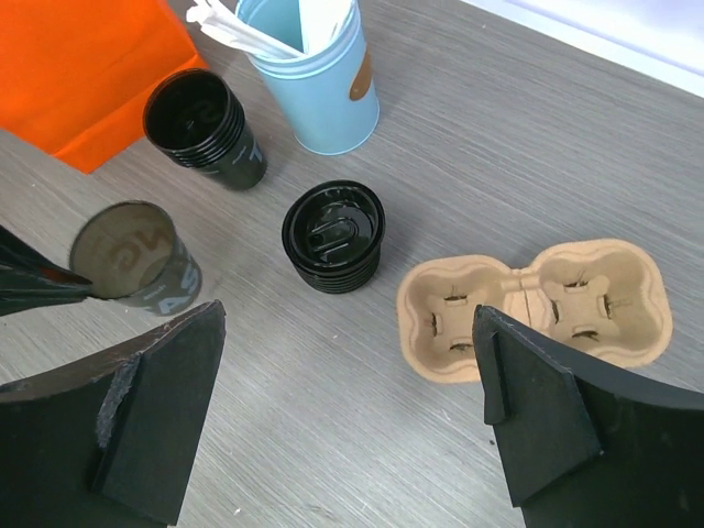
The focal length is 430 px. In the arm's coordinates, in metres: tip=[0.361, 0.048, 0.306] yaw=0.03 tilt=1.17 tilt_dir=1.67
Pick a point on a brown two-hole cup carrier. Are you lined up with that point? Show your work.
Brown two-hole cup carrier: pixel (536, 309)
Where the gripper would land, going straight down: (397, 364)
Gap right in the image ≈ 0.118 m
Gap up in the image ≈ 0.038 m
Image right, in the arm's axes = (cos(yaw), sin(yaw)) = (cos(0.03), sin(0.03)) = (1.000, 0.030)
Image up, in the arm's axes = (-sin(yaw), cos(yaw)) = (-0.030, 1.000)
Move = gap right × image right + gap up × image up = 0.118 × (1.000, 0.030) + 0.038 × (-0.030, 1.000) = (0.117, 0.042) m
Goal = tip + move = (0.361, 0.048) + (0.117, 0.042) = (0.478, 0.090) m
Distance to move = √(0.117² + 0.042²) = 0.124 m
Lined up (within 0.02 m)? 0.124 ≥ 0.02, so no
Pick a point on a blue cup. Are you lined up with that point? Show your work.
Blue cup: pixel (315, 76)
Where the gripper would land, going straight down: (397, 364)
Gap right in the image ≈ -0.056 m
Gap up in the image ≈ 0.233 m
Image right, in the arm's axes = (cos(yaw), sin(yaw)) = (cos(0.03), sin(0.03)) = (1.000, 0.030)
Image up, in the arm's axes = (-sin(yaw), cos(yaw)) = (-0.030, 1.000)
Move = gap right × image right + gap up × image up = -0.056 × (1.000, 0.030) + 0.233 × (-0.030, 1.000) = (-0.063, 0.231) m
Goal = tip + move = (0.361, 0.048) + (-0.063, 0.231) = (0.298, 0.279) m
Distance to move = √((-0.063)² + 0.231²) = 0.239 m
Lined up (within 0.02 m)? 0.239 ≥ 0.02, so no
